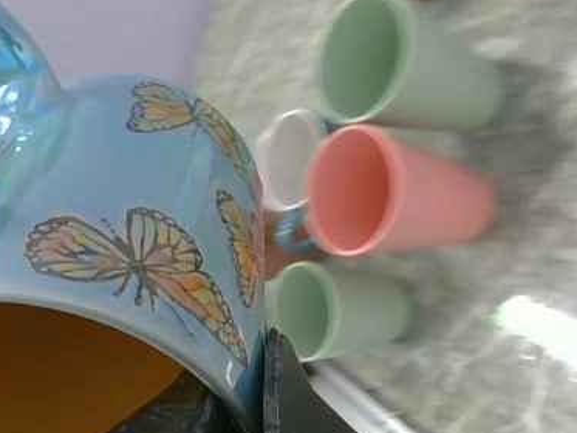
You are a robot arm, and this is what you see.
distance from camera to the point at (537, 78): 0.455 metres
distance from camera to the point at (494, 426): 0.452 metres
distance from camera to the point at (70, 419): 0.149 metres
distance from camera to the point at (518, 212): 0.456 metres
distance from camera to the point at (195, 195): 0.139 metres
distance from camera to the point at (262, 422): 0.087 metres
